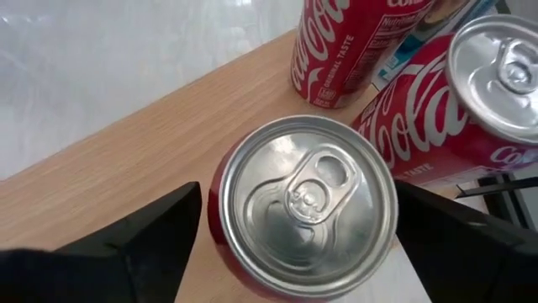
To put the red cola can at 351,32 on the opposite side of the lid at 492,71 in the camera's view, should it be moved left or right? Right
Is the list [the red cola can at 351,32, the lid at 492,71] already sorted by image x from largest to smallest, with x growing rightward? No
